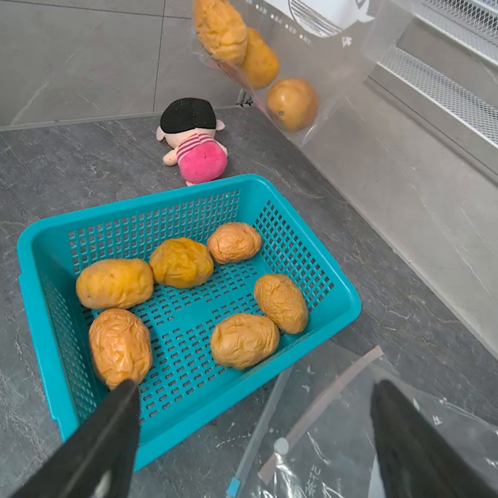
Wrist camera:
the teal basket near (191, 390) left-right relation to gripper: Left.
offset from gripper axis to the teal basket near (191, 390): Left: 87 mm, down: 280 mm.
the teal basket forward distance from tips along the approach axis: 203 mm.
